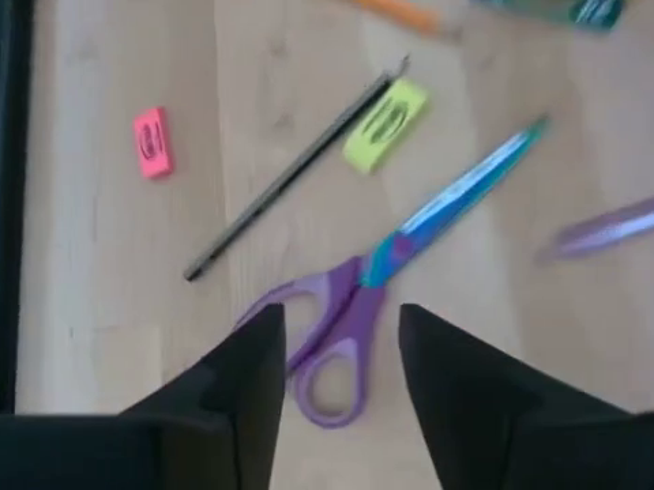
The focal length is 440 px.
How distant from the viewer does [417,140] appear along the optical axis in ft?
0.752

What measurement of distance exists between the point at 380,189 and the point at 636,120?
117 mm

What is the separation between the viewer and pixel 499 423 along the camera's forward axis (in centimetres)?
6.3

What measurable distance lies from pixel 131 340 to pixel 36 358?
7.5 centimetres

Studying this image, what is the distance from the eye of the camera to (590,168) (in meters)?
0.204

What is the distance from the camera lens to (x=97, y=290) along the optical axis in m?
0.268

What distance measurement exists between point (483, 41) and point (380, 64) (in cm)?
5.3

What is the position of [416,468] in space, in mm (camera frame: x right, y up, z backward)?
(40, -102, -200)

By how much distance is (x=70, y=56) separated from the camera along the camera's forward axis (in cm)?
31.5

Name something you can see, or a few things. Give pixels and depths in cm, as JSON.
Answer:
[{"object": "thin dark pencil", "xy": [289, 177], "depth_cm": 24.3}, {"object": "pink eraser", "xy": [150, 143], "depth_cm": 27.0}, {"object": "lilac pen", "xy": [642, 222], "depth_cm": 19.0}, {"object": "purple-handled scissors", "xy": [376, 294], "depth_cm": 21.5}, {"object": "yellow eraser", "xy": [384, 125], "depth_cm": 23.0}]

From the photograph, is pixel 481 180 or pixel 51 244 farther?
pixel 51 244

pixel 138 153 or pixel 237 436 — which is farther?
pixel 138 153

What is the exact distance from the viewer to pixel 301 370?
0.219 meters

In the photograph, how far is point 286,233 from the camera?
0.787ft

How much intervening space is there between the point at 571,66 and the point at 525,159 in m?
0.051

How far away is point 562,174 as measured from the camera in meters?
0.207

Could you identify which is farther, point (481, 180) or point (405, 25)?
point (405, 25)

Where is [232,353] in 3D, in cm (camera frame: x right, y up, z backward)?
(-1.7, -1.9, -7.8)
